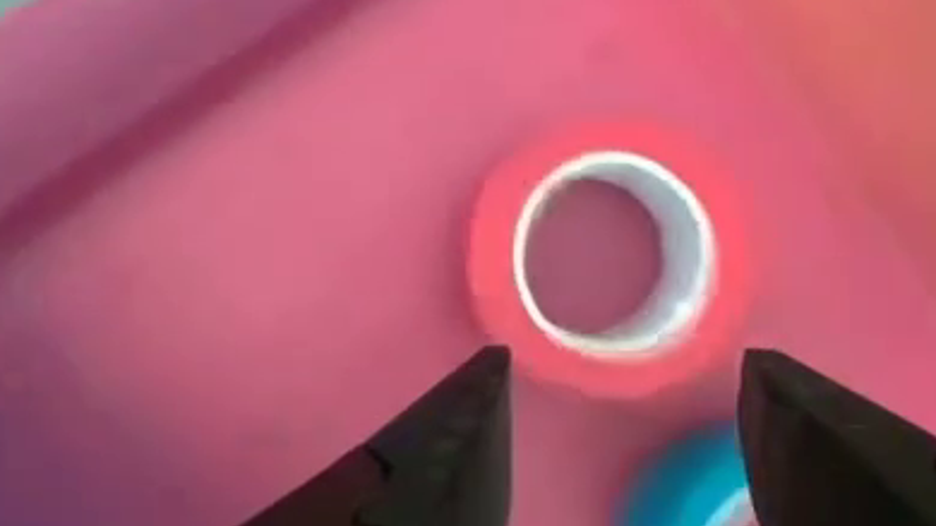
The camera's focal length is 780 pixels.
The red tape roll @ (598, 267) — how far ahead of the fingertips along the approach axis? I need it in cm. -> 7
